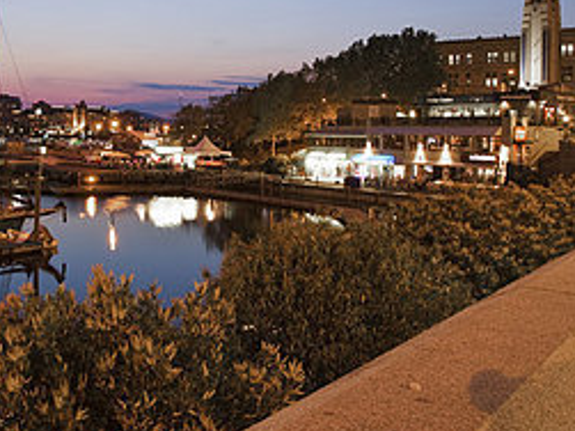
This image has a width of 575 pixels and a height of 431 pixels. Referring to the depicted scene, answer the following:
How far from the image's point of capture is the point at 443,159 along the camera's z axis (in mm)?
56682

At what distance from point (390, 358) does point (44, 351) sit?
1.97m

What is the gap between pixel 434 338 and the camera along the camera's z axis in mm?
4080

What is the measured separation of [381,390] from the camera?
3188 millimetres

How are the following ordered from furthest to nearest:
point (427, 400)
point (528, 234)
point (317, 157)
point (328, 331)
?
point (317, 157), point (528, 234), point (328, 331), point (427, 400)

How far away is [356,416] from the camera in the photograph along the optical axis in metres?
2.90

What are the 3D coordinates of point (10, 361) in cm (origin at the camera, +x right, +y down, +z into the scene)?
(-155, 82, 363)

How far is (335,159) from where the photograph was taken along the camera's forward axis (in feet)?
242

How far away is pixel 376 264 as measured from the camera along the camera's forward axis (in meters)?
7.88

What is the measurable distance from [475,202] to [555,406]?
29.9 feet

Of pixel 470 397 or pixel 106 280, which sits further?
pixel 106 280

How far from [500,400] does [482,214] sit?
8.95 m

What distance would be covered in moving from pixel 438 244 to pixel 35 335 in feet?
26.4

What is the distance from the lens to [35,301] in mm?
4389

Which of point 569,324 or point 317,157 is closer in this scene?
point 569,324

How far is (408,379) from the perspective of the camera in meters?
3.34

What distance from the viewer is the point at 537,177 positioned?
142 feet

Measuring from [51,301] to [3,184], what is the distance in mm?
75928

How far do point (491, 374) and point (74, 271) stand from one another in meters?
38.4

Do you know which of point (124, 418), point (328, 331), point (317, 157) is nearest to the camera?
point (124, 418)

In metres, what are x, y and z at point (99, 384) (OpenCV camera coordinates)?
(-1.11, 1.00, 3.92)

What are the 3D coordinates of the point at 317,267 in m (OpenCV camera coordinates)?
(0.28, 0.56, 7.67)

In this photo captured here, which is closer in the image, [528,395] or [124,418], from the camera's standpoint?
[528,395]
